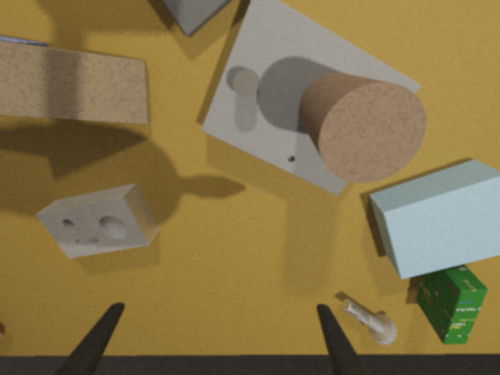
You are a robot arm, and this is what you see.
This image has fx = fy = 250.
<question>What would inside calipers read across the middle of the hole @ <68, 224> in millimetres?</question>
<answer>10</answer>
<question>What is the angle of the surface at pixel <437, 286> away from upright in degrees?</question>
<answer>0</answer>
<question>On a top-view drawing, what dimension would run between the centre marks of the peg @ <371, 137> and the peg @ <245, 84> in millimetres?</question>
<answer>56</answer>
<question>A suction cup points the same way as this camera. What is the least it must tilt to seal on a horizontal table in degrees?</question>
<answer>28</answer>
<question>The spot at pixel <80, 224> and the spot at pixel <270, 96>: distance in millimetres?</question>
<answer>189</answer>
